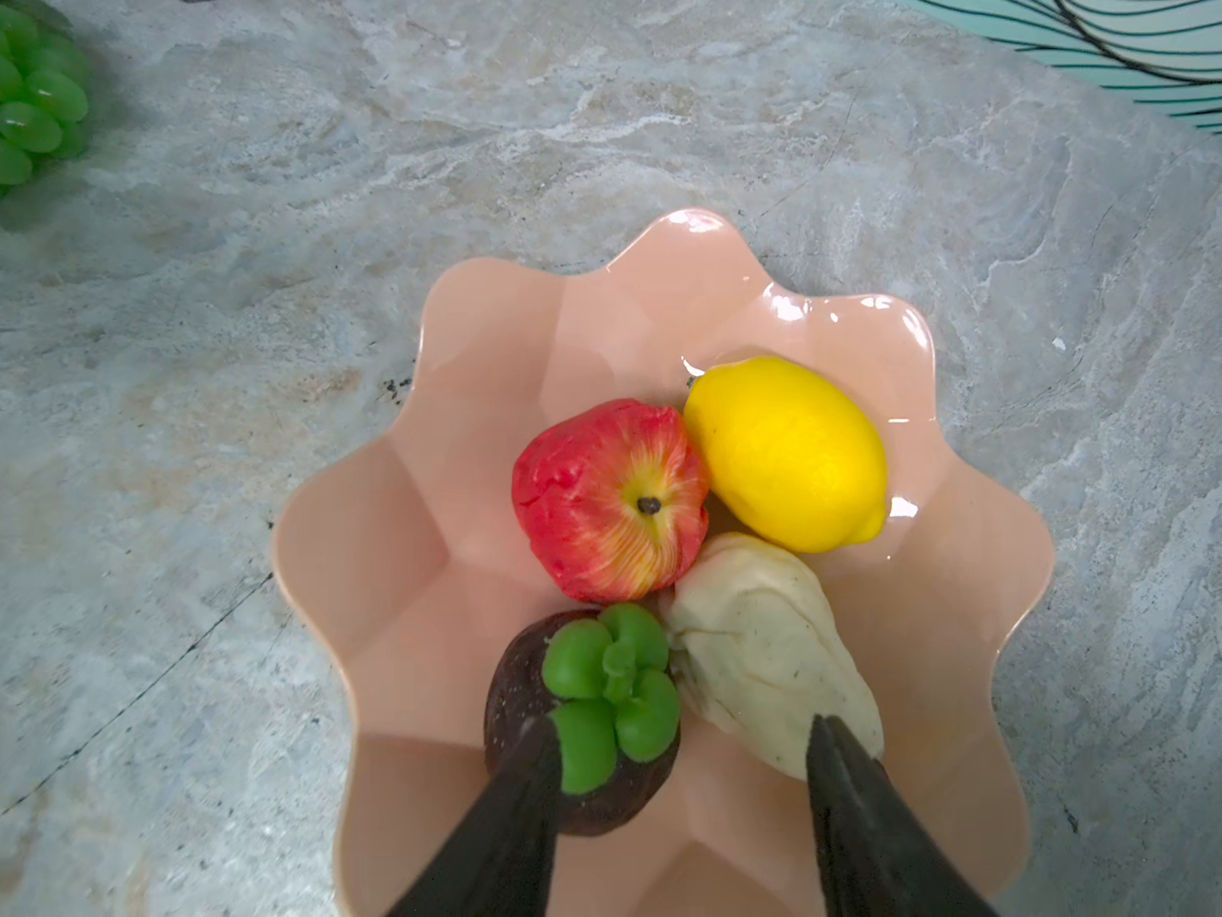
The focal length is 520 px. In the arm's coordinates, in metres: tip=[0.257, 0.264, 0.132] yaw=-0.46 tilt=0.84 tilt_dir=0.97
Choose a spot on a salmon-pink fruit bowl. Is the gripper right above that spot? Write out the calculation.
Salmon-pink fruit bowl: pixel (411, 575)
Where the gripper would land: (651, 719)
Gap right in the image ≈ -0.079 m
Gap up in the image ≈ 0.041 m
Image right, in the arm's axes = (cos(yaw), sin(yaw)) = (cos(-0.46), sin(-0.46)) = (0.896, -0.444)
Image up, in the arm's axes = (-sin(yaw), cos(yaw)) = (0.444, 0.896)
Move = gap right × image right + gap up × image up = -0.079 × (0.896, -0.444) + 0.041 × (0.444, 0.896) = (-0.053, 0.072) m
Target = tip + move = (0.257, 0.264) + (-0.053, 0.072) = (0.204, 0.336) m
Length of the move = √((-0.053)² + 0.072²) = 0.089 m
Lined up (within 0.02 m)? 0.089 ≥ 0.02, so no
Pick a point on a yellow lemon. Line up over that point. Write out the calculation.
Yellow lemon: pixel (793, 450)
Where the gripper would land: (651, 719)
Gap right in the image ≈ 0.050 m
Gap up in the image ≈ 0.079 m
Image right, in the arm's axes = (cos(yaw), sin(yaw)) = (cos(-0.46), sin(-0.46)) = (0.896, -0.444)
Image up, in the arm's axes = (-sin(yaw), cos(yaw)) = (0.444, 0.896)
Move = gap right × image right + gap up × image up = 0.050 × (0.896, -0.444) + 0.079 × (0.444, 0.896) = (0.080, 0.049) m
Target = tip + move = (0.257, 0.264) + (0.080, 0.049) = (0.337, 0.313) m
Length of the move = √(0.080² + 0.049²) = 0.094 m
Lined up already (within 0.02 m)? 0.094 ≥ 0.02, so no
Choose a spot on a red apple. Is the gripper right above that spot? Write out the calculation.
Red apple: pixel (609, 485)
Where the gripper would land: (651, 719)
Gap right in the image ≈ -0.013 m
Gap up in the image ≈ 0.062 m
Image right, in the arm's axes = (cos(yaw), sin(yaw)) = (cos(-0.46), sin(-0.46)) = (0.896, -0.444)
Image up, in the arm's axes = (-sin(yaw), cos(yaw)) = (0.444, 0.896)
Move = gap right × image right + gap up × image up = -0.013 × (0.896, -0.444) + 0.062 × (0.444, 0.896) = (0.016, 0.061) m
Target = tip + move = (0.257, 0.264) + (0.016, 0.061) = (0.273, 0.325) m
Length of the move = √(0.016² + 0.061²) = 0.063 m
Lined up (within 0.02 m)? 0.063 ≥ 0.02, so no
